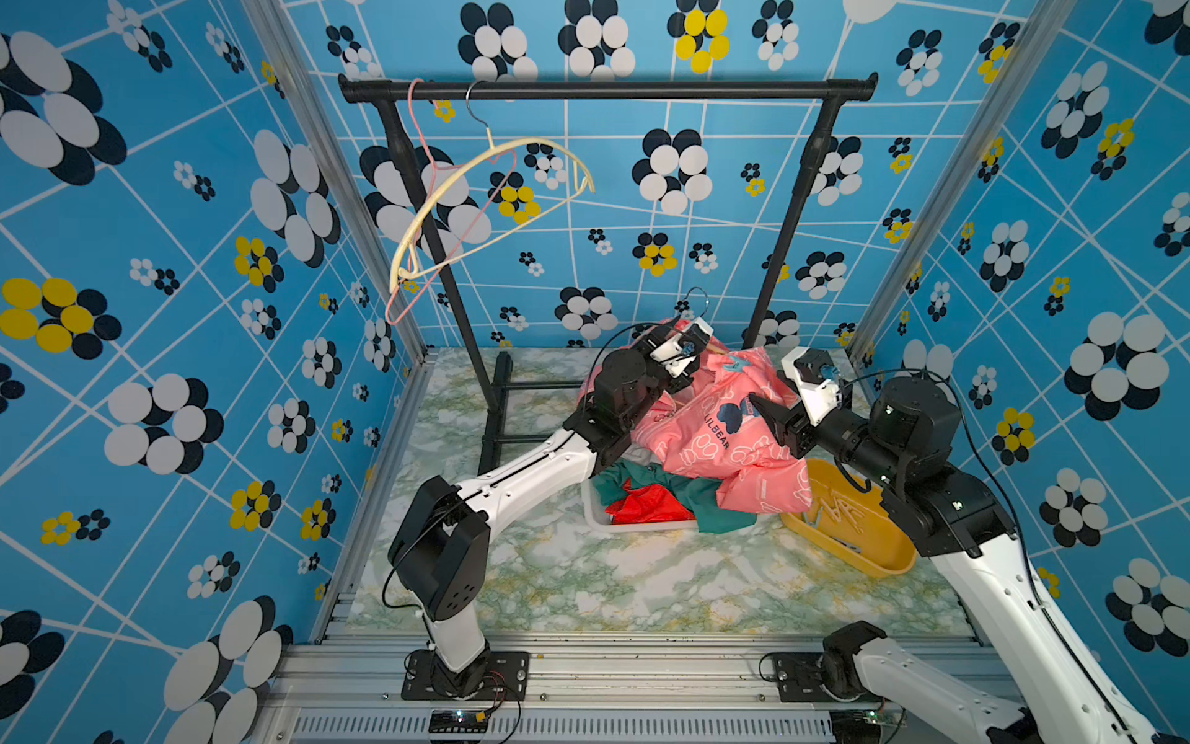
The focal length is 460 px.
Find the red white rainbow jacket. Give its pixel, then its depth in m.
(649, 504), 0.843 m
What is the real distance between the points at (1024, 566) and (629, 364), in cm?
43.8
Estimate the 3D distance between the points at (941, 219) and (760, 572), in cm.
80.4
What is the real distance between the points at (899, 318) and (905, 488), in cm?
79.3
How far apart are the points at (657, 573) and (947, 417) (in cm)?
58.2
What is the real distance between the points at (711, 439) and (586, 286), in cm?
57.9
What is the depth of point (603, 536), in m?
0.905
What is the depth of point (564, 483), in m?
0.572
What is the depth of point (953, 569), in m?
0.435
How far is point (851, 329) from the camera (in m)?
1.219
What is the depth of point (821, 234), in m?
1.002
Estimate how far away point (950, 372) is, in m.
0.929
